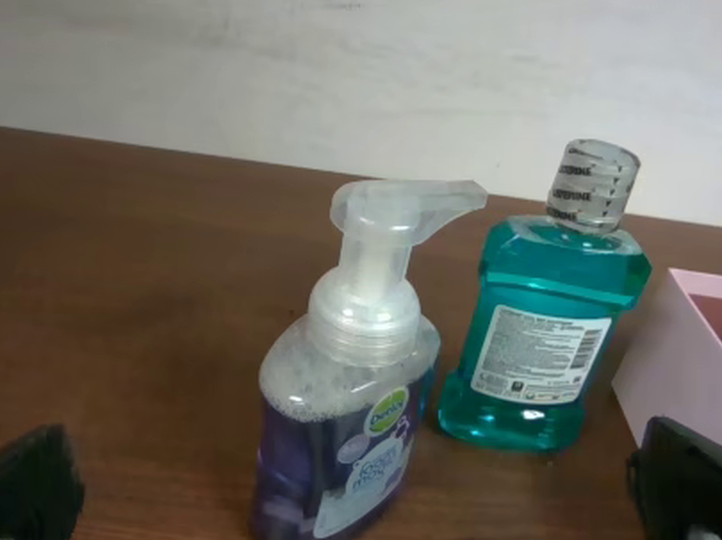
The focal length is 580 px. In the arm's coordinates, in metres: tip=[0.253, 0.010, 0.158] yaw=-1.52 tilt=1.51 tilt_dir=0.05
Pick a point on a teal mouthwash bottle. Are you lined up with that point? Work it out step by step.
Teal mouthwash bottle: at (564, 266)
Where the gripper would land if it went straight down: below the picture
Offset right in the picture ≈ 0.097 m
Offset up in the picture ≈ 0.153 m
Picture right, in the arm's axes = (cos(yaw), sin(yaw)) = (cos(-1.52), sin(-1.52)) = (0.051, -0.999)
Picture up, in the arm's axes = (-sin(yaw), cos(yaw)) = (0.999, 0.051)
Move = offset right · picture right + offset up · picture up = 0.097 · (0.051, -0.999) + 0.153 · (0.999, 0.051) = (0.158, -0.089) m
Goal = tip + move = (0.253, 0.010) + (0.158, -0.089) = (0.411, -0.079) m
Distance to move = √(0.158² + (-0.089)²) = 0.181 m
Lined up (within 0.02 m)? 0.181 ≥ 0.02, so no
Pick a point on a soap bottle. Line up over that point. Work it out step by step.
Soap bottle: at (346, 378)
Where the gripper would land if it went straight down: below the picture
Offset right in the picture ≈ 0.005 m
Offset up in the picture ≈ 0.089 m
Picture right, in the arm's axes = (cos(yaw), sin(yaw)) = (cos(-1.52), sin(-1.52)) = (0.051, -0.999)
Picture up, in the arm's axes = (-sin(yaw), cos(yaw)) = (0.999, 0.051)
Move = offset right · picture right + offset up · picture up = 0.005 · (0.051, -0.999) + 0.089 · (0.999, 0.051) = (0.089, 0.000) m
Goal = tip + move = (0.253, 0.010) + (0.089, 0.000) = (0.342, 0.010) m
Distance to move = √(0.089² + 0.000²) = 0.089 m
Lined up to begin with (within 0.02 m)? 0.089 ≥ 0.02, so no
